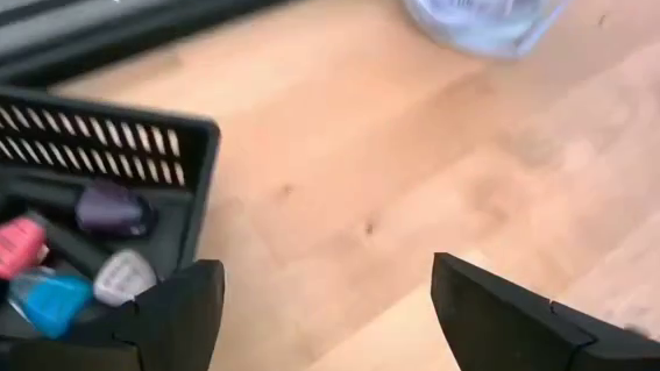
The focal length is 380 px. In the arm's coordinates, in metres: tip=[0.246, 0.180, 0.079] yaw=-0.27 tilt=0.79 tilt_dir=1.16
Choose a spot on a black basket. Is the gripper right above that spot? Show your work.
Black basket: at (91, 150)
Spot straight below the gripper: (287, 310)
Gap right in the picture ~ -0.099 m
Gap up in the picture ~ 0.068 m
Picture right, in the arm's axes = (cos(yaw), sin(yaw)) = (cos(-0.27), sin(-0.27)) = (0.964, -0.267)
Picture up, in the arm's axes = (-sin(yaw), cos(yaw)) = (0.267, 0.964)
Move = gap right * picture right + gap up * picture up = -0.099 * (0.964, -0.267) + 0.068 * (0.267, 0.964) = (-0.077, 0.092) m
Target = tip + move = (0.246, 0.180) + (-0.077, 0.092) = (0.169, 0.272) m
Length of the move = sqrt((-0.077)**2 + 0.092**2) = 0.120 m
Lined up (within 0.02 m)? 0.120 >= 0.02, so no
